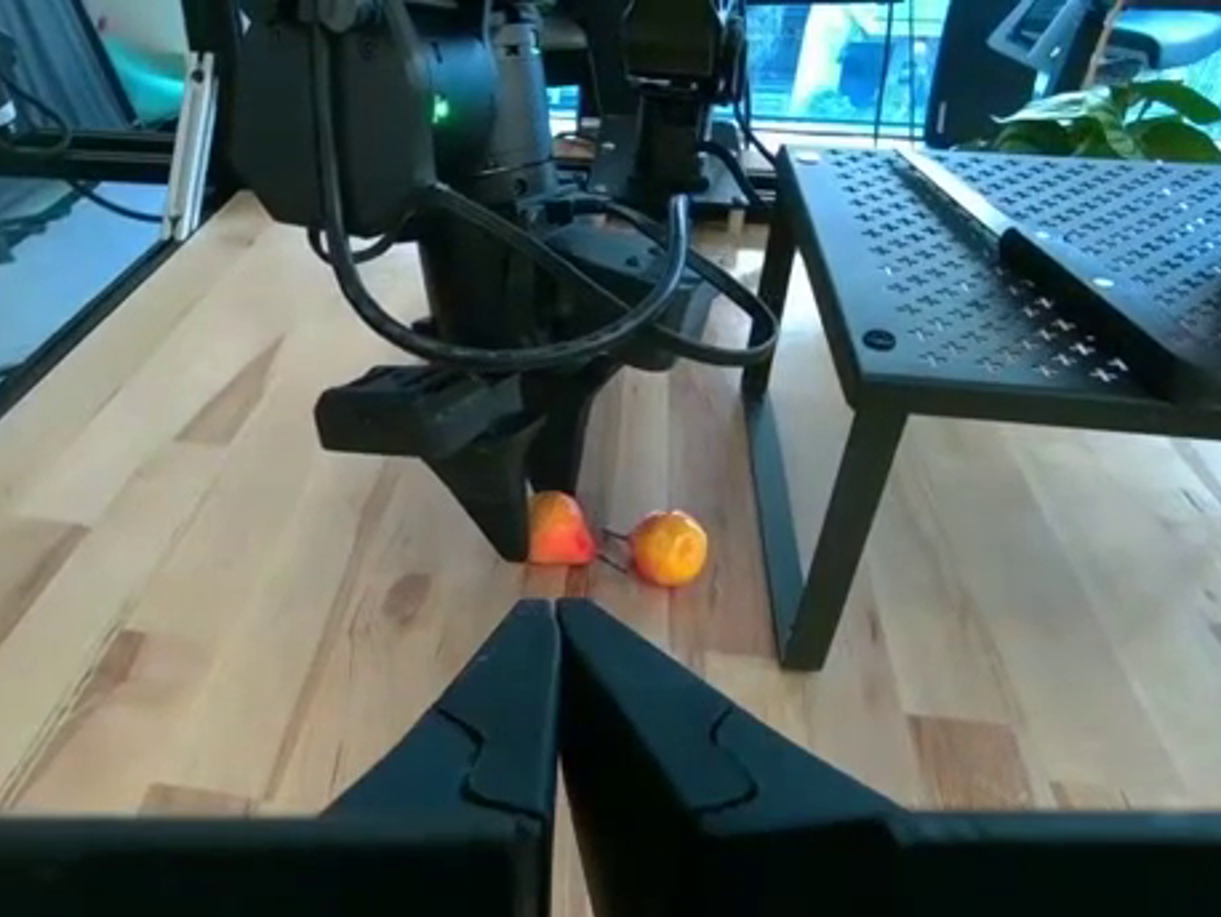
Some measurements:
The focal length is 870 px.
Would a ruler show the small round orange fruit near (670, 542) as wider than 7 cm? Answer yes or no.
No

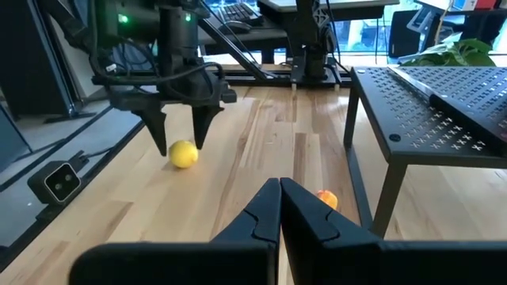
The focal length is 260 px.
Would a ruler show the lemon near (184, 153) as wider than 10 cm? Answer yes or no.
No

